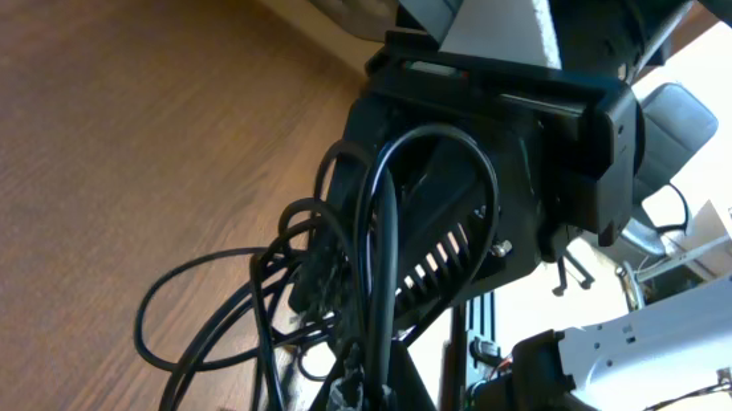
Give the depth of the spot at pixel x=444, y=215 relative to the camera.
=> 12.1 cm
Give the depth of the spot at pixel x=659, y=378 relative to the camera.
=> 33.9 cm
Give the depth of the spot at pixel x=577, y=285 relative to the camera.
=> 248.9 cm
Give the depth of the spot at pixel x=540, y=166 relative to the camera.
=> 12.9 cm
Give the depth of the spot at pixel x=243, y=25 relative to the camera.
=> 71.8 cm
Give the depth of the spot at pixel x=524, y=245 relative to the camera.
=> 14.0 cm
